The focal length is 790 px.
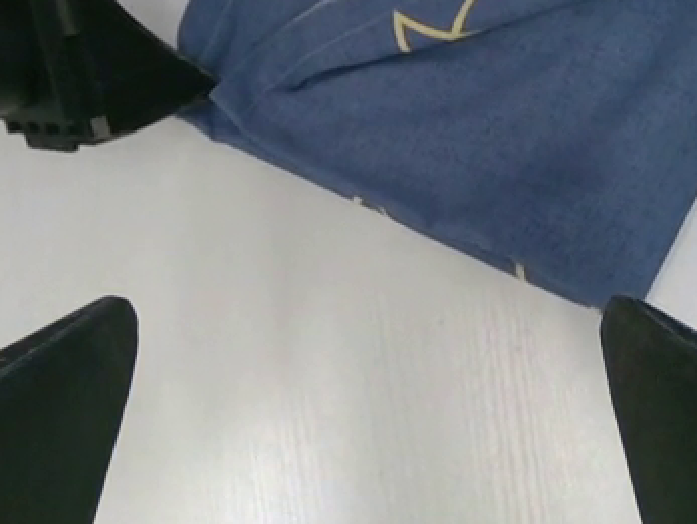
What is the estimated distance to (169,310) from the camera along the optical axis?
43.7cm

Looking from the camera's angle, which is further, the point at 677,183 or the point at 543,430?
the point at 543,430

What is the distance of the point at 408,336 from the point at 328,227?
0.223ft

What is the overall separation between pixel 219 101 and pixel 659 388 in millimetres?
344

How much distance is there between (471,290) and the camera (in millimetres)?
370

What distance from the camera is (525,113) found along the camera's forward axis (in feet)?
1.178

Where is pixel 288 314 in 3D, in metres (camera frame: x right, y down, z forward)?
(-0.030, 0.026, 0.408)

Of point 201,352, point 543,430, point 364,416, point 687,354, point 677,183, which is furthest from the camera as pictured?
point 201,352

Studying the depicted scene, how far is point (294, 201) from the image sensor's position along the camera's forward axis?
1.338 ft

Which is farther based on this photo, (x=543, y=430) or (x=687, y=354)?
(x=543, y=430)

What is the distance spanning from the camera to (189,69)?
40.5 cm

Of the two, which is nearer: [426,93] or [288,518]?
[426,93]

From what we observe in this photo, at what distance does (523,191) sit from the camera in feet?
1.180

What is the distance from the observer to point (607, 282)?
0.345 m

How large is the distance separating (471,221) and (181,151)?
0.169m

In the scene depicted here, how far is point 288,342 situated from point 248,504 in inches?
3.41

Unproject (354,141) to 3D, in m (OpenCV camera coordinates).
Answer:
(0.003, -0.061, 0.394)

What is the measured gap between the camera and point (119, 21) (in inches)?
14.44

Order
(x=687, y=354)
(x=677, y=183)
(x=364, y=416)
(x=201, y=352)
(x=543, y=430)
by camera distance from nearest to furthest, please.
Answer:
(x=687, y=354), (x=677, y=183), (x=543, y=430), (x=364, y=416), (x=201, y=352)

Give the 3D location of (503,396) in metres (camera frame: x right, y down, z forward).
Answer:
(0.071, 0.061, 0.364)

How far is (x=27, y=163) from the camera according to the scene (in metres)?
0.479

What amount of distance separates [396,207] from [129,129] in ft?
0.442

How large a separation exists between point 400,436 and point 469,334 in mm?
60
